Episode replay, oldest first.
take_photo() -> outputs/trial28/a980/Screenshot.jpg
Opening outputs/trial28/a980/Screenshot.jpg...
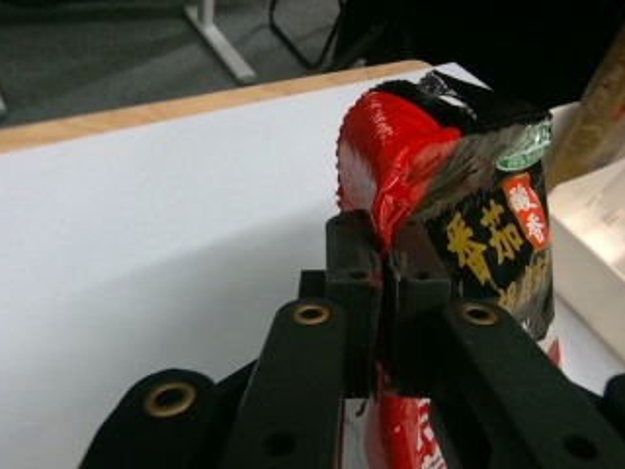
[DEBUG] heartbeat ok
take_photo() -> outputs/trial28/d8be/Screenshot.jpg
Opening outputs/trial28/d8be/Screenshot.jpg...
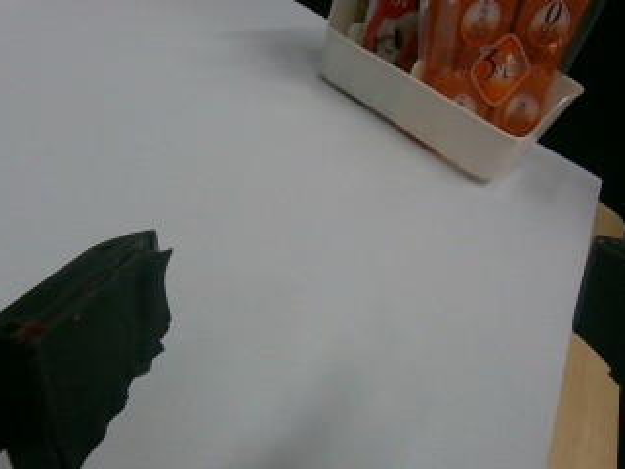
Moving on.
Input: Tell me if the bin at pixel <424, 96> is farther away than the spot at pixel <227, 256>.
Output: Yes
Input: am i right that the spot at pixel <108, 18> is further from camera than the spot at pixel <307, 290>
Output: Yes
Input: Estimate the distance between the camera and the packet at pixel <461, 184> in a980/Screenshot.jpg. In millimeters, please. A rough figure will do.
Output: 128 mm
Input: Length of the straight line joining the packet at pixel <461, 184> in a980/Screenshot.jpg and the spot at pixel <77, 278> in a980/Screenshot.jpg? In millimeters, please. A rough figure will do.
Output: 199 mm
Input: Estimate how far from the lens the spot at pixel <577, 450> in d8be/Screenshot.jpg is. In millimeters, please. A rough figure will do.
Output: 202 mm
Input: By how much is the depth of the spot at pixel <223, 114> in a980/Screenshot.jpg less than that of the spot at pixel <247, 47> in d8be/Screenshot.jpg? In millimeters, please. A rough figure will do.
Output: 98 mm
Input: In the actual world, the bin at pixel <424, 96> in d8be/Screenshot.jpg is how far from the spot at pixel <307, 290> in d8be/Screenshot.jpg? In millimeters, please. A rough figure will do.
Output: 233 mm
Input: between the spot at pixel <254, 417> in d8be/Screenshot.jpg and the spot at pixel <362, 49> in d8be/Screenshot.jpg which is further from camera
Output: The spot at pixel <362, 49> in d8be/Screenshot.jpg
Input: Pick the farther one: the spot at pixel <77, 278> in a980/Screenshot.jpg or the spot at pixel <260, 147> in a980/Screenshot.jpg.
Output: The spot at pixel <260, 147> in a980/Screenshot.jpg
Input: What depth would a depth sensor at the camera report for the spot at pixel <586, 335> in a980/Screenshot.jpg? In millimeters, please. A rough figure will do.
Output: 277 mm
